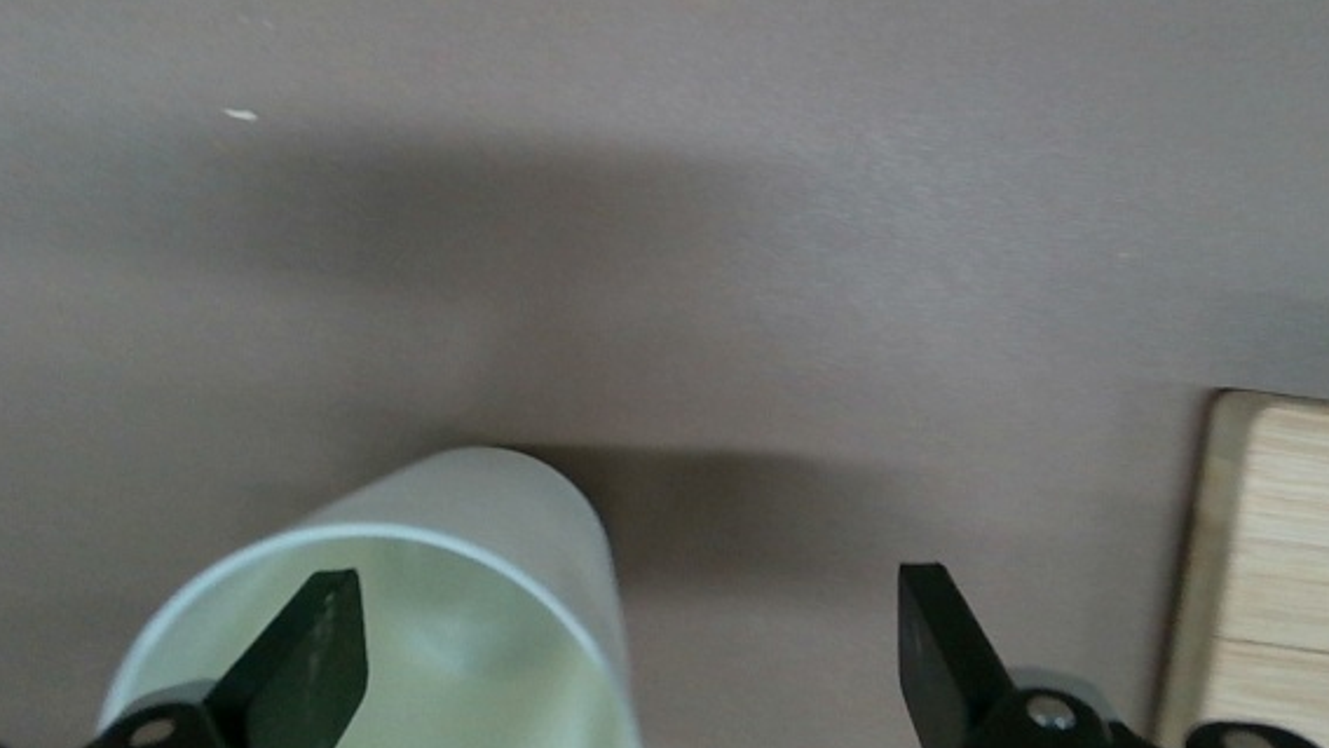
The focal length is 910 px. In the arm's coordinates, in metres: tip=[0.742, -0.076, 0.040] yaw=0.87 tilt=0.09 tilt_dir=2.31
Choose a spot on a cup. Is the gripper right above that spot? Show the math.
Cup: pixel (493, 706)
Where the gripper would land: (630, 582)
Gap right in the picture ~ -0.034 m
Gap up in the picture ~ -0.044 m
Picture right, in the arm's axes = (cos(yaw), sin(yaw)) = (cos(0.87), sin(0.87)) = (0.645, 0.764)
Picture up, in the arm's axes = (-sin(yaw), cos(yaw)) = (-0.764, 0.645)
Move = gap right * picture right + gap up * picture up = -0.034 * (0.645, 0.764) + (-0.044) * (-0.764, 0.645) = (0.012, -0.054) m
New position = tip + move = (0.742, -0.076) + (0.012, -0.054) = (0.754, -0.130) m
Distance to move = sqrt(0.012**2 + (-0.054)**2) = 0.055 m
Lined up (within 0.02 m)? 0.055 >= 0.02, so no
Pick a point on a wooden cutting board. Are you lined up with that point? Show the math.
Wooden cutting board: pixel (1306, 599)
Where the gripper would land: (630, 582)
Gap right in the picture ~ 0.144 m
Gap up in the picture ~ -0.017 m
Picture right, in the arm's axes = (cos(yaw), sin(yaw)) = (cos(0.87), sin(0.87)) = (0.645, 0.764)
Picture up, in the arm's axes = (-sin(yaw), cos(yaw)) = (-0.764, 0.645)
Move = gap right * picture right + gap up * picture up = 0.144 * (0.645, 0.764) + (-0.017) * (-0.764, 0.645) = (0.106, 0.099) m
New position = tip + move = (0.742, -0.076) + (0.106, 0.099) = (0.848, 0.023) m
Distance to move = sqrt(0.106**2 + 0.099**2) = 0.145 m
Lined up (within 0.02 m)? 0.145 >= 0.02, so no
